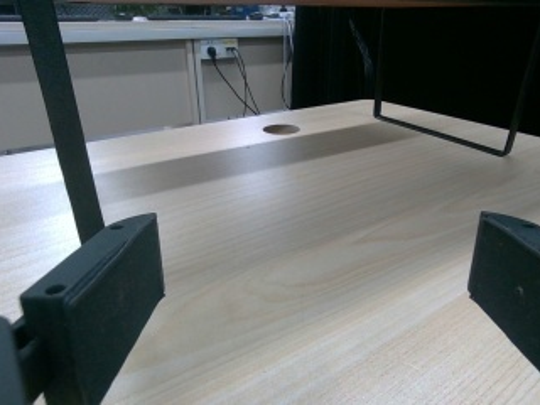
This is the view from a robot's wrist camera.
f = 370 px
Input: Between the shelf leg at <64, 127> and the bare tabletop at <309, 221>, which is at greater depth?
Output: The farther one is the bare tabletop.
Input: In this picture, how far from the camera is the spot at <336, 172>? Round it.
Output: About 16 inches from the camera.
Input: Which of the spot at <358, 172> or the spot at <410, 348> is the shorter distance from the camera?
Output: The spot at <410, 348>, by the look of it.
